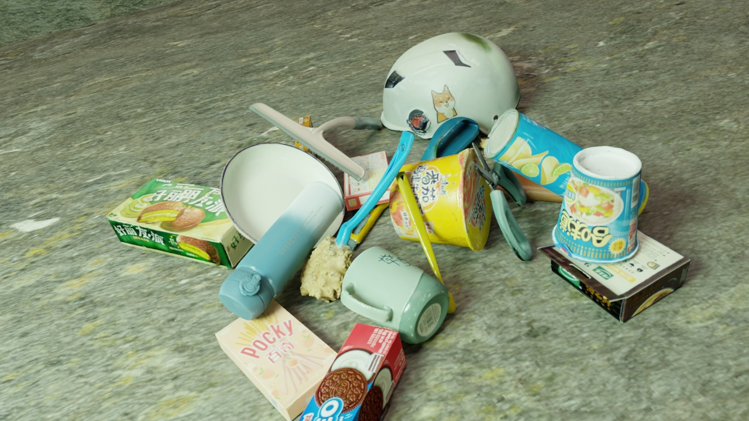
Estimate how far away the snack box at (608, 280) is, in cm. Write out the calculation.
Edge pixels: (539, 249), (689, 262)
Real span ≈ 17.9 cm
Apparent span = √((689 − 539)² + (262 − 249)²) = 151 px
Focal length ≈ 540 px
Distance = focal length × real span ÷ apparent span = 540 × 17.9 ÷ 151 = 64.0 cm
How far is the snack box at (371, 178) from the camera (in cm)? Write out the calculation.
Edge pixels: (357, 156), (357, 209)
Real span ≈ 8.8 cm
Apparent span = 209 − 156 = 53 px
Distance = focal length × real span ÷ apparent span = 540 × 8.8 ÷ 53 = 89.7 cm
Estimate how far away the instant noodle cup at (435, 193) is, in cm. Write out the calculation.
Edge pixels: (389, 203), (491, 203)
Real span ≈ 14.1 cm
Apparent span = 491 − 389 = 102 px
Distance = focal length × real span ÷ apparent span = 540 × 14.1 ÷ 102 = 74.6 cm
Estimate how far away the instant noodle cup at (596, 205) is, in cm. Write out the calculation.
Edge pixels: (598, 146), (598, 263)
Real span ≈ 13.5 cm
Apparent span = 263 − 146 = 117 px
Distance = focal length × real span ÷ apparent span = 540 × 13.5 ÷ 117 = 62.3 cm
